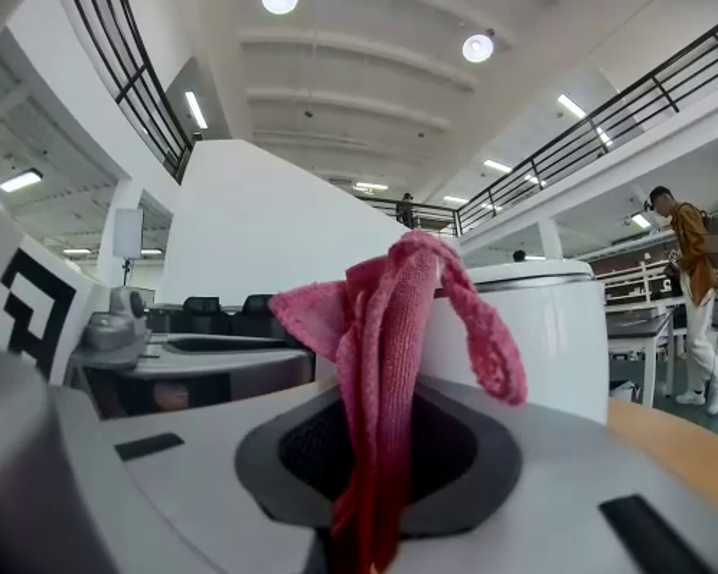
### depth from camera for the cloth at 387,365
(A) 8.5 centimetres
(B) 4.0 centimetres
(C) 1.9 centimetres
A

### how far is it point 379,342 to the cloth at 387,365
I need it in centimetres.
1.0 centimetres.

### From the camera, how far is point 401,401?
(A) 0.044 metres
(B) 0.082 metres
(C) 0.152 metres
B

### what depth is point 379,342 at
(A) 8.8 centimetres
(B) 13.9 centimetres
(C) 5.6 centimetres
A

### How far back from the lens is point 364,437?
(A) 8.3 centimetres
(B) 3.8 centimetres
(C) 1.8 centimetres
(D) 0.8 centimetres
A

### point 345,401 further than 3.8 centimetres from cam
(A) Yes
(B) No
A

